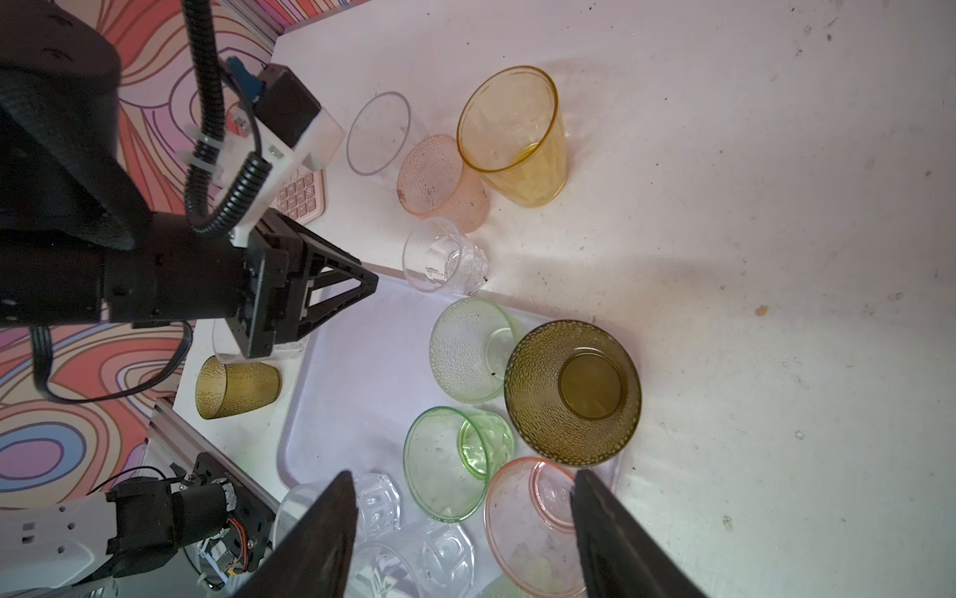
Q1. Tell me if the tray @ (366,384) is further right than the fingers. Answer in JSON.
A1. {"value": false}

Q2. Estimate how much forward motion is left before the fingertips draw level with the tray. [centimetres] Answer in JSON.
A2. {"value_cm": 24.7}

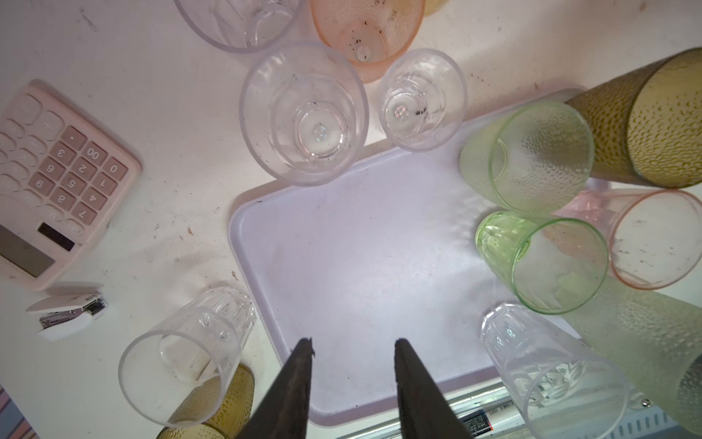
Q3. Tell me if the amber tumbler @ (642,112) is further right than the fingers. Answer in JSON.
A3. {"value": true}

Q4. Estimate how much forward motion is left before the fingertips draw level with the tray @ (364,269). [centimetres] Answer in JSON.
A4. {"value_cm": 15.4}

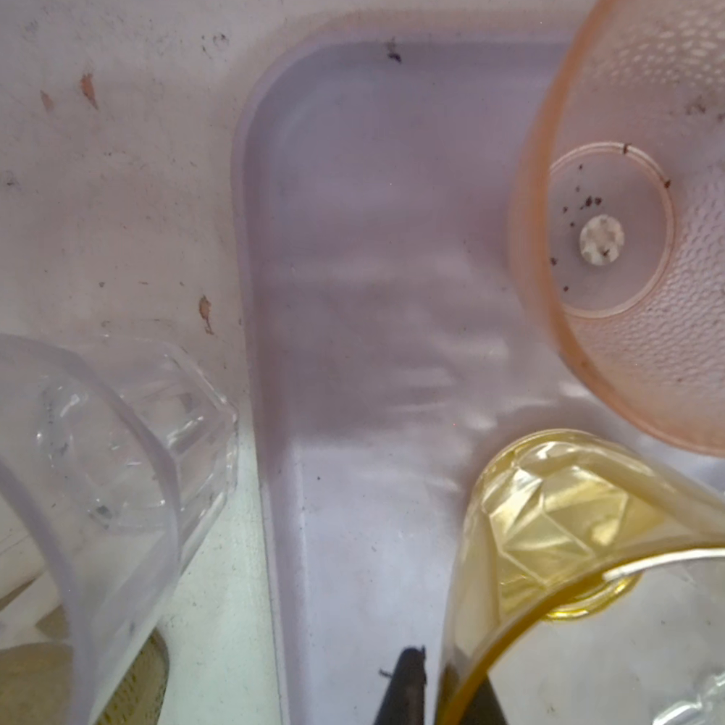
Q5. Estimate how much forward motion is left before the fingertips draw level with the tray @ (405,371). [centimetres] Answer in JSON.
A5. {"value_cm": 7.9}

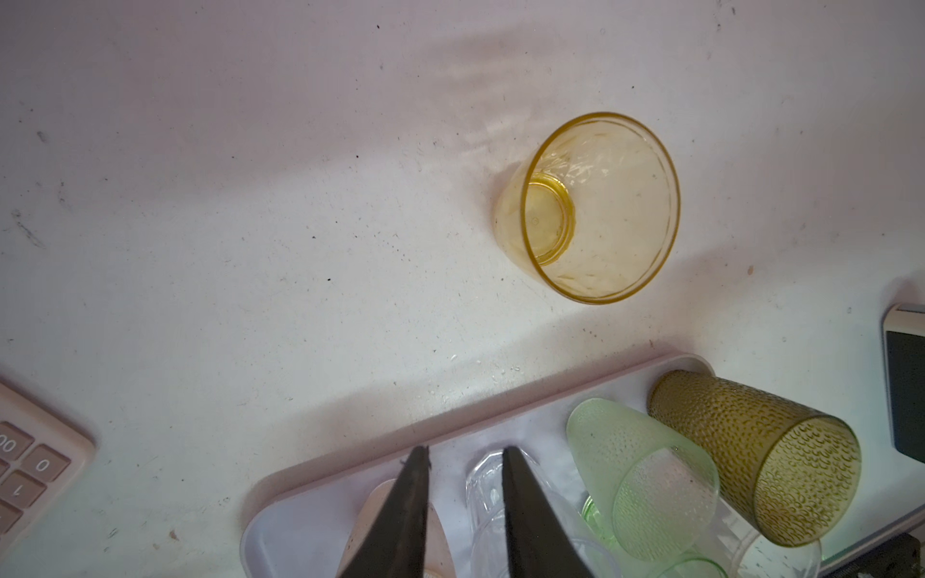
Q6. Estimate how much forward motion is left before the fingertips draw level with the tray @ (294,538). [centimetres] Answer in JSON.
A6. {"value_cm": 7.1}

